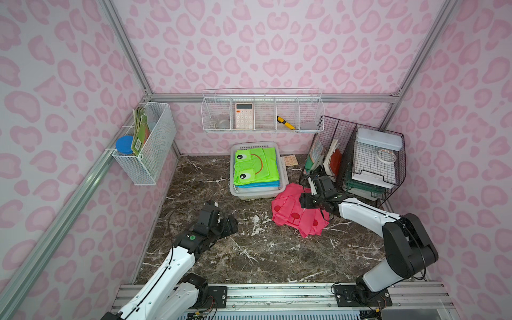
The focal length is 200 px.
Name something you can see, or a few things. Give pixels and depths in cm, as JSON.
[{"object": "black wire rack", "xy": [371, 160], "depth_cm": 91.4}, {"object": "green booklets in basket", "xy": [142, 129], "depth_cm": 74.3}, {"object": "white calculator", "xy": [244, 118], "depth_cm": 95.9}, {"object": "white plastic lidded box", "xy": [371, 162], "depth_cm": 90.7}, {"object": "tan patterned card", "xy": [290, 160], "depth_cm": 119.1}, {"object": "books in black rack", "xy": [332, 164], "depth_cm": 107.6}]
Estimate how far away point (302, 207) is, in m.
0.86
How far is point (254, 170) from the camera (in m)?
1.01
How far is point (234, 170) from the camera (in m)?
1.02
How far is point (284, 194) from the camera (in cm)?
103.0
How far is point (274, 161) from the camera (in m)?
1.04
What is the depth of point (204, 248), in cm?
57.9
